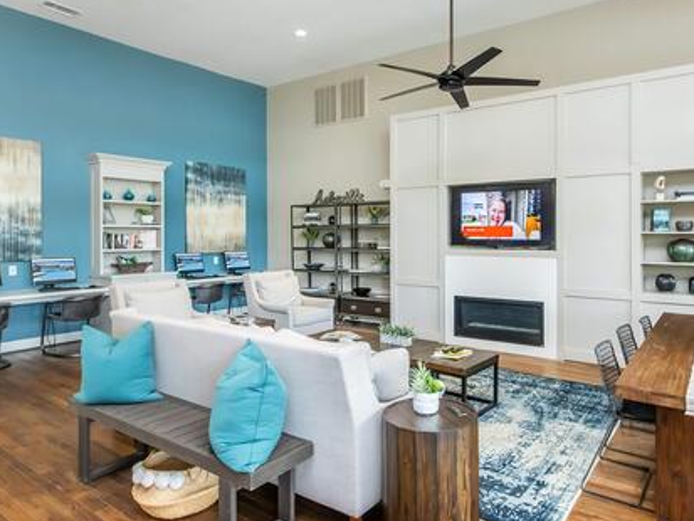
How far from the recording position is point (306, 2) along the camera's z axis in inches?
215

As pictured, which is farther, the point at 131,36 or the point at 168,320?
the point at 131,36

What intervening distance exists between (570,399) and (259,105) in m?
6.98

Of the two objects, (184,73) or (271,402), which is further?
(184,73)

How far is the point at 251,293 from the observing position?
607 cm

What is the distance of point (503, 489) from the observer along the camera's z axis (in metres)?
2.74

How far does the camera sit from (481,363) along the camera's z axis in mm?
3718

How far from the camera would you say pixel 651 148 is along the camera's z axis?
459 centimetres

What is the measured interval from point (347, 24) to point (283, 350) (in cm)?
491

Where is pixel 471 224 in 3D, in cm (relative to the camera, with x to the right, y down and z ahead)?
(149, -44, 582)

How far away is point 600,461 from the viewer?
3.02 meters

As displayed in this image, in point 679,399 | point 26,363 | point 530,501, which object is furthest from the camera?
point 26,363

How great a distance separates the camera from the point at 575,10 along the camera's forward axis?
5.40 metres

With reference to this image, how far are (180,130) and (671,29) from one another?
21.4ft

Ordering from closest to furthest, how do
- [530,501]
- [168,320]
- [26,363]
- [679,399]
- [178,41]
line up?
[679,399] → [530,501] → [168,320] → [26,363] → [178,41]

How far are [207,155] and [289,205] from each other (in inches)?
61.3

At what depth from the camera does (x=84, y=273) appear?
22.0 ft

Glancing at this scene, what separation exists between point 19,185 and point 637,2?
7244 millimetres

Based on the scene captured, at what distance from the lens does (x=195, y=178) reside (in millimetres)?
7806

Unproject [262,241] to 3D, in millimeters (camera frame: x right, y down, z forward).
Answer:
(-1468, -363, 8934)

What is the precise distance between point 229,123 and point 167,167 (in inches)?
60.2

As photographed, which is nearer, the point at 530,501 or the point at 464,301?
the point at 530,501

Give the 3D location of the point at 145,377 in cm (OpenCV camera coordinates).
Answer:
(-116, 67, 302)
